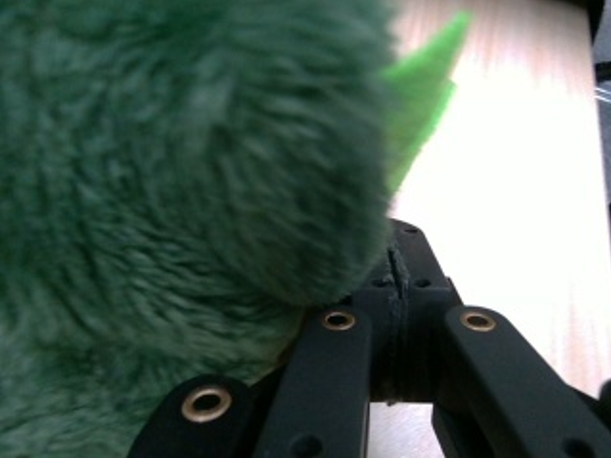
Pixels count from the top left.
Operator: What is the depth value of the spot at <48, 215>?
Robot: Approximately 2.8in.
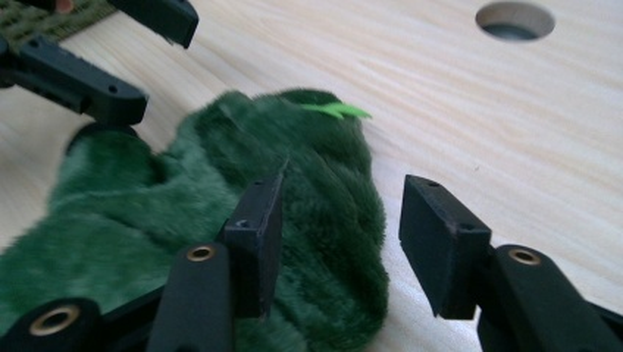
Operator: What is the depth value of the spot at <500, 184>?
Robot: Approximately 6.2in.
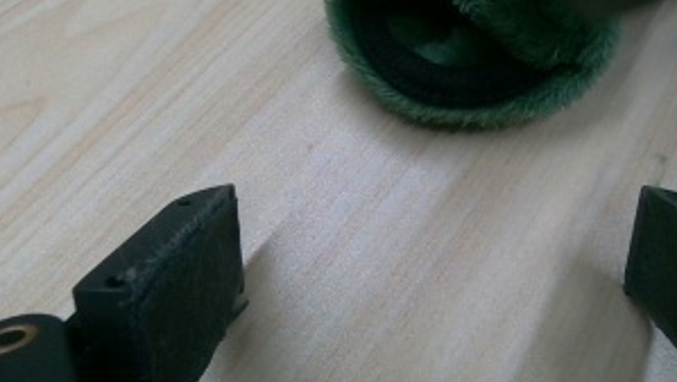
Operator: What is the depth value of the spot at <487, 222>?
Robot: Approximately 4.2in.
